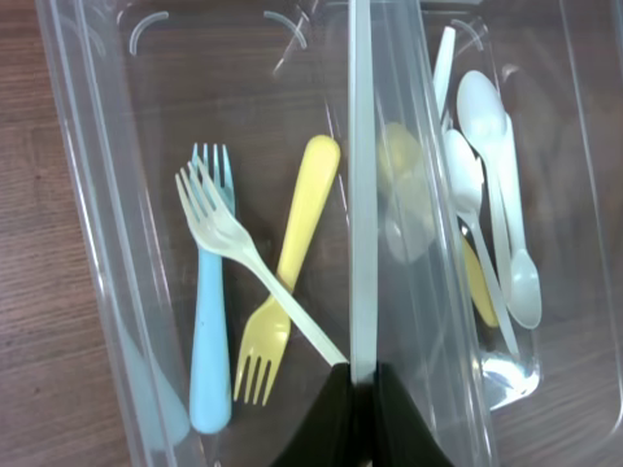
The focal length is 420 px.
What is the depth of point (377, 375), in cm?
8.5
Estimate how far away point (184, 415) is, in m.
0.24
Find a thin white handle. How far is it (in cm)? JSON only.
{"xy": [497, 297], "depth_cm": 30.0}
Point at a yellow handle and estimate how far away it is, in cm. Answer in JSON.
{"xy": [321, 157], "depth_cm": 25.7}
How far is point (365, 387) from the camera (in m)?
0.09
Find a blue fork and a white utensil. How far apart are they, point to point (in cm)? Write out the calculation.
Blue fork: at (212, 393), depth ≈ 23.3 cm
White utensil: at (483, 116), depth ≈ 30.3 cm
Offset in the image plane ≈ 24.3 cm
Depth offset = 30.3 - 23.3 = 7.0 cm
Distance = √(offset in the image plane² + depth offset²) = √(24.3² + 7.0²) = 25.3 cm
